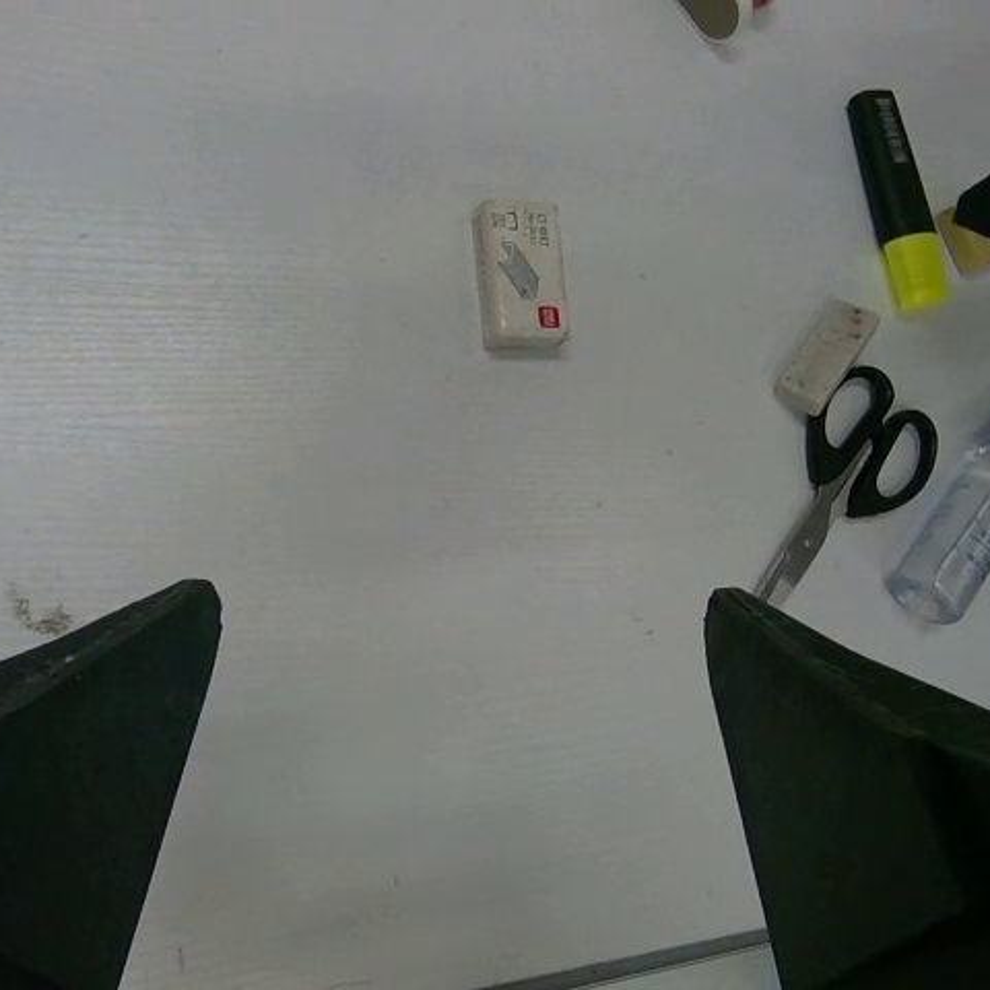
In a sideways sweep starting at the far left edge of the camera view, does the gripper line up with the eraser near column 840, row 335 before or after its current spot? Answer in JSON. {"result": "after"}
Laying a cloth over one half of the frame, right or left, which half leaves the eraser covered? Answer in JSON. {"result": "right"}
